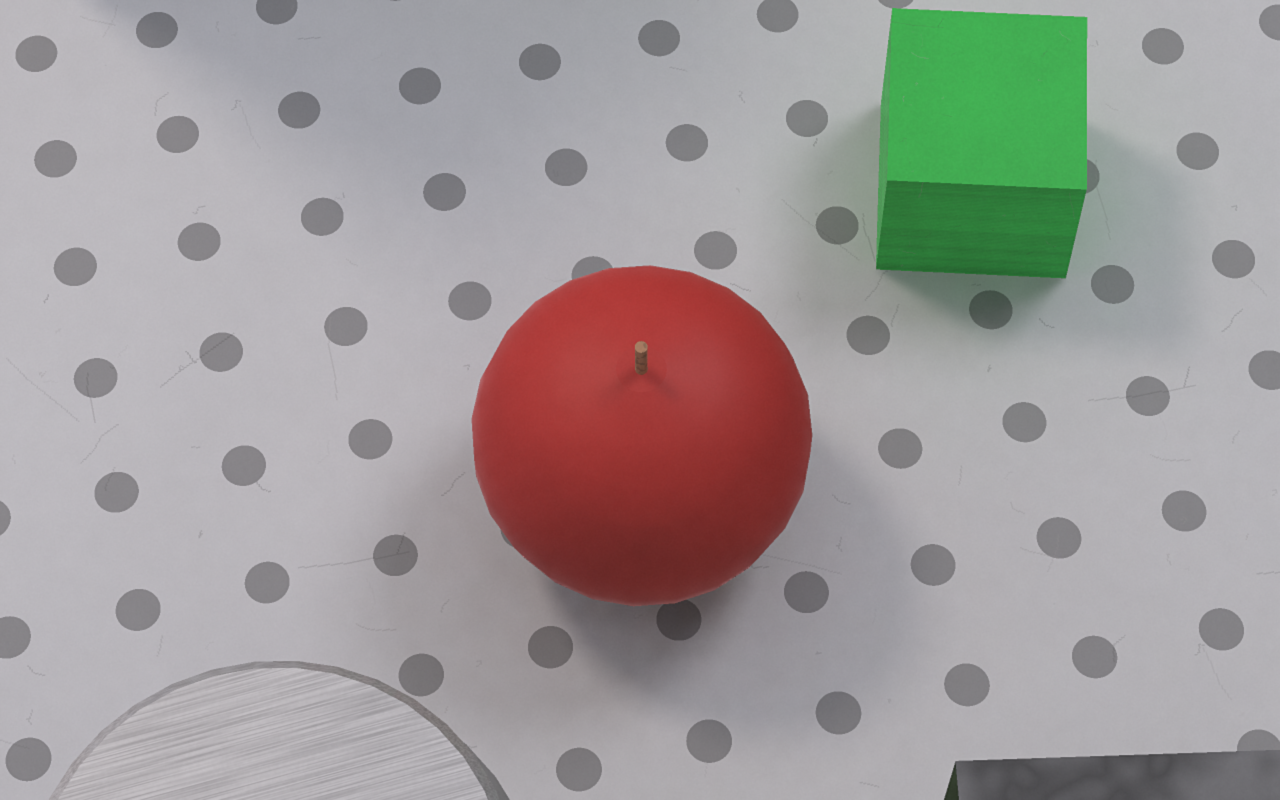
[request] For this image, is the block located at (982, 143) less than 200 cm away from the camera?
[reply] Yep
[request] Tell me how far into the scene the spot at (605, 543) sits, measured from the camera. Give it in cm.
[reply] 71.7
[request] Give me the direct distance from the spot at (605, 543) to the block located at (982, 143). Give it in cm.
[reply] 12.2
